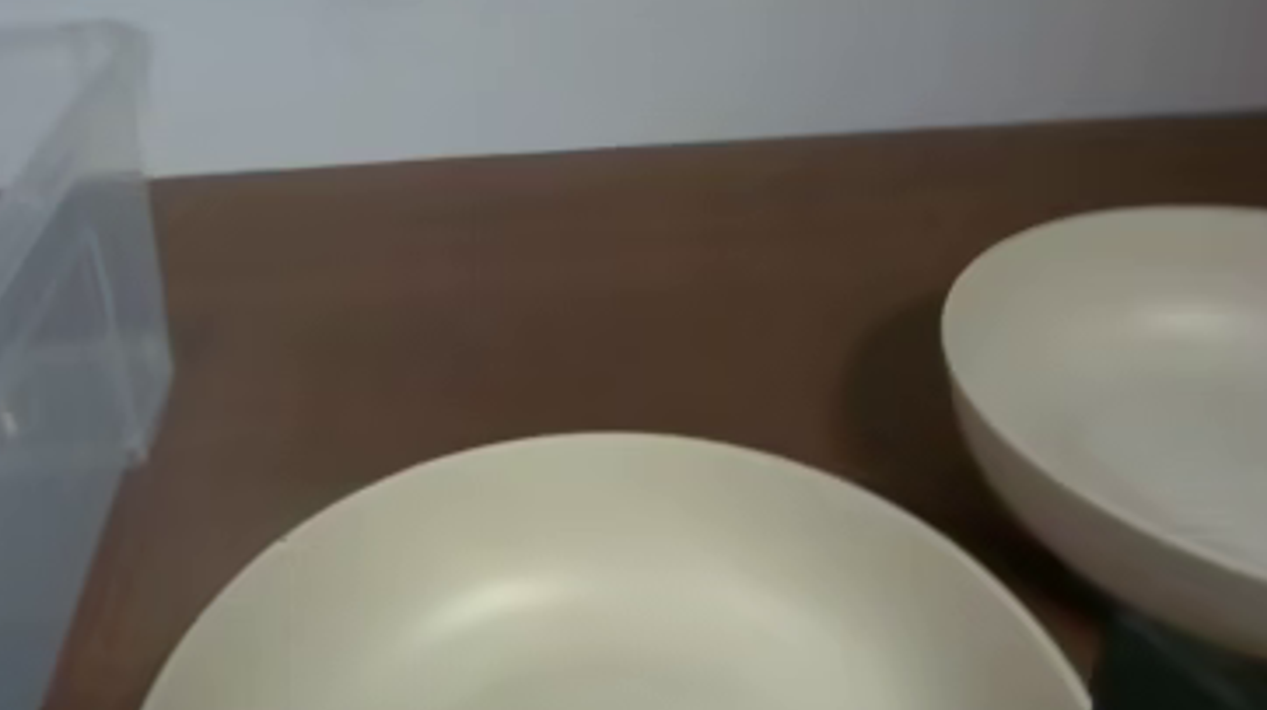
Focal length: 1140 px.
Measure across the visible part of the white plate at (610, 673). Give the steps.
Actual span ≈ 20.0 cm
Edge pixels: (169, 668), (1065, 668)
Apparent span = 1065 - 169 = 896 px
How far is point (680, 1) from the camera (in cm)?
58.9
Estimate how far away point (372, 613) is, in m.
0.31
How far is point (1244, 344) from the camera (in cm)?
41.1
